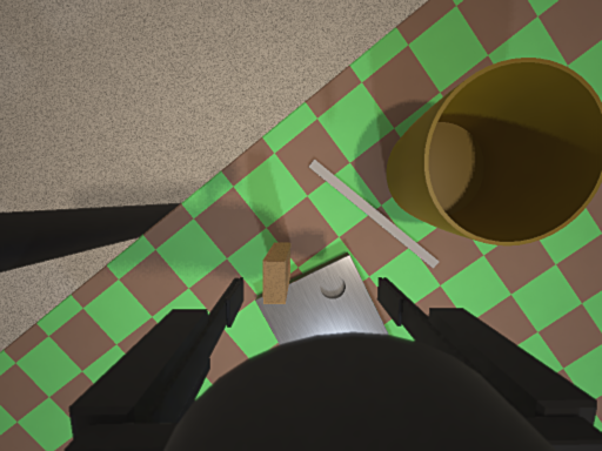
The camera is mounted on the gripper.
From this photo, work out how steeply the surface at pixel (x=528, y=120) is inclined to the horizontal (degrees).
86
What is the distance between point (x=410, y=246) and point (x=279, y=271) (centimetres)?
15
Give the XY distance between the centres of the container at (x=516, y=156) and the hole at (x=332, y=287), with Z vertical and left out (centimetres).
16
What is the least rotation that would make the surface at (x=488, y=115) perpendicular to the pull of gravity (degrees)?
84
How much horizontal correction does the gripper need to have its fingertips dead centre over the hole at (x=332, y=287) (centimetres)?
4
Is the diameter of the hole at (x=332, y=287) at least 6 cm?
No
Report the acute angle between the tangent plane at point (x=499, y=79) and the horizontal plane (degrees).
88
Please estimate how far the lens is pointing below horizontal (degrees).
83
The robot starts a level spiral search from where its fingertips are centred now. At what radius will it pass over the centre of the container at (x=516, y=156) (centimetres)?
15
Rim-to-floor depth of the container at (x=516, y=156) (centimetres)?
9
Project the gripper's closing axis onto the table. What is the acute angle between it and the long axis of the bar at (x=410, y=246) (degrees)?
38
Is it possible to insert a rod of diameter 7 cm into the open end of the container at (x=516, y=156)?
Yes
